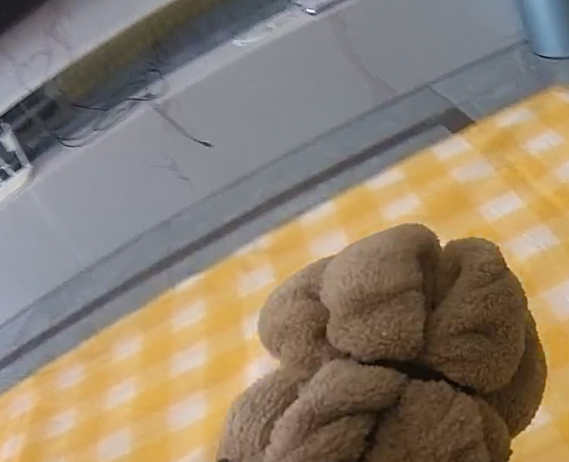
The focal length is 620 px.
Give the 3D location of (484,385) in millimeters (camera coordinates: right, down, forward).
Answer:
(37, 28, 111)

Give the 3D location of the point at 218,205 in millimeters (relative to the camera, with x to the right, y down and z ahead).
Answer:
(-164, -64, 1576)

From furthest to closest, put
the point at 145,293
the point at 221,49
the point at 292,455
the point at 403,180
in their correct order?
1. the point at 221,49
2. the point at 145,293
3. the point at 403,180
4. the point at 292,455

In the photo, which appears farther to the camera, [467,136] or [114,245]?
[114,245]

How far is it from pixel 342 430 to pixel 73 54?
1.75 meters

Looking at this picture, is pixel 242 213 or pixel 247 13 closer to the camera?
pixel 242 213

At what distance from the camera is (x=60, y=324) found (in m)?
1.51

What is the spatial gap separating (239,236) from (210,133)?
31.6 cm

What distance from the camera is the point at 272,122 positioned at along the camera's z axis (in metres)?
1.58

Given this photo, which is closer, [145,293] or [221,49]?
[145,293]

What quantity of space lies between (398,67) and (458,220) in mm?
1221

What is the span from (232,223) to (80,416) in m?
1.03

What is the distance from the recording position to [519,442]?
26.5cm

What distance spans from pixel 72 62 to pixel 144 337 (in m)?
1.39

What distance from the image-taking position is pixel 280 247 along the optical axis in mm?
497

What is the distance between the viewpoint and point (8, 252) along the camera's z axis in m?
1.62

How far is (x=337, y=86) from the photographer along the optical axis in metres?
1.56

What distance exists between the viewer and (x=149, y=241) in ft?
5.29

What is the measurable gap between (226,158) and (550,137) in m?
1.22

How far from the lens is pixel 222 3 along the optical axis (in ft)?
5.46

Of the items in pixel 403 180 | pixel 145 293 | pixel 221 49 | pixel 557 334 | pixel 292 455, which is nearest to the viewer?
pixel 292 455

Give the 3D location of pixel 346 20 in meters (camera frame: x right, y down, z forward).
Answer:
(0.138, -0.515, 1.483)

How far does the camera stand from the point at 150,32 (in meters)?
1.67
